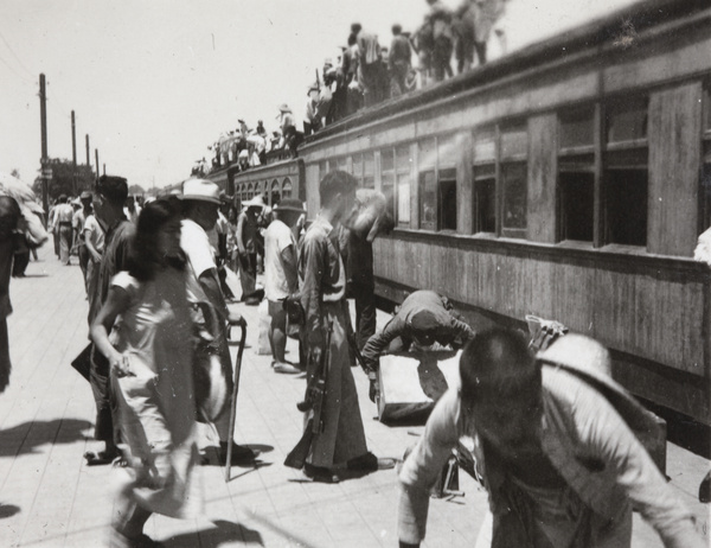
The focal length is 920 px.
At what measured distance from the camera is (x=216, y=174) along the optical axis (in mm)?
42031

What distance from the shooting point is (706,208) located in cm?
612

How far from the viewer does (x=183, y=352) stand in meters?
4.35

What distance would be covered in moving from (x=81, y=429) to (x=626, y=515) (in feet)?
16.9

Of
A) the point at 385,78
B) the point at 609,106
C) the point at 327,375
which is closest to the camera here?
the point at 327,375

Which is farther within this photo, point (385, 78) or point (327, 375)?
point (385, 78)

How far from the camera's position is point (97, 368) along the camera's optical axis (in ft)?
18.7

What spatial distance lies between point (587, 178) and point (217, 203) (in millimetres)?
3471

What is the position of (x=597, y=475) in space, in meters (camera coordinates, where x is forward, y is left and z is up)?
(2.28, -0.60, -0.50)

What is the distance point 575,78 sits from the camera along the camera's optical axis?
7871 mm

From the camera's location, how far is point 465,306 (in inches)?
423

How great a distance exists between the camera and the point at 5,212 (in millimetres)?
5363

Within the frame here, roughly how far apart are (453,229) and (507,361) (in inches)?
369

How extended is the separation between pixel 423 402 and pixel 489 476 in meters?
4.22

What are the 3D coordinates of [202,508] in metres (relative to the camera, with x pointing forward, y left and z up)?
(4.04, 0.68, -1.03)

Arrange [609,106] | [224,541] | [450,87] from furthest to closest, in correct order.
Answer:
[450,87], [609,106], [224,541]

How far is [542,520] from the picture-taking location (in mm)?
2432

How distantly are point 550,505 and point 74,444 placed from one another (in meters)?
4.63

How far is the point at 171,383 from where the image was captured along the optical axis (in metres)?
4.25

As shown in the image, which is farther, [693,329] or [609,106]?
[609,106]

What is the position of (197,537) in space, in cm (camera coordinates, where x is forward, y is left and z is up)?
(442, 76, -127)

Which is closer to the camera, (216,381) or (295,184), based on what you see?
(216,381)

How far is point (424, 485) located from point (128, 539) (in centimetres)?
203
